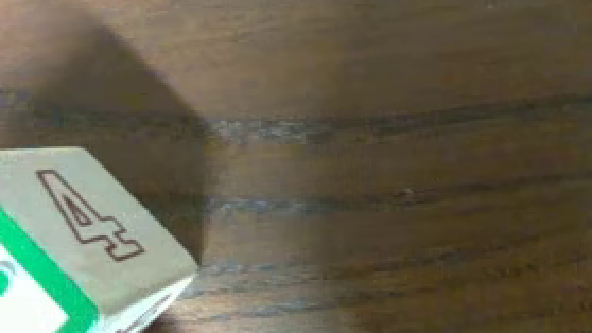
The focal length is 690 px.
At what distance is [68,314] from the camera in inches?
3.78

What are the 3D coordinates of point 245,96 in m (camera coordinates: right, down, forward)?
(-0.008, -0.012, 0.120)

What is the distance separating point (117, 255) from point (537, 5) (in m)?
0.07

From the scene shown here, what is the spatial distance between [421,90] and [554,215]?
30mm

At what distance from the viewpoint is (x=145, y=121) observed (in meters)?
0.12

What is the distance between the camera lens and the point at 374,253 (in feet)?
0.38

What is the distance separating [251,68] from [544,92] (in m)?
0.05

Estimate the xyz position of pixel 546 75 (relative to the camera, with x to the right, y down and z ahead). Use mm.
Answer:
(40, -15, 106)

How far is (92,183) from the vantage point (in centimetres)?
12.0

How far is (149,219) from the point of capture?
0.12m

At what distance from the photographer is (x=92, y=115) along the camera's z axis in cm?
12.7

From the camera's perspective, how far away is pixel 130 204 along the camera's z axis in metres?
0.12

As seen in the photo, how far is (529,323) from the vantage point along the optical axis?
0.354ft

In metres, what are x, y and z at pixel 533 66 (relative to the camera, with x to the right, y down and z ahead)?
(0.038, -0.016, 0.107)

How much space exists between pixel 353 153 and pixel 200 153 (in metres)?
0.03

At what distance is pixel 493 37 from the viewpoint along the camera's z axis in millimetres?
108

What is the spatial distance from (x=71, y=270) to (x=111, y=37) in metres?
0.04
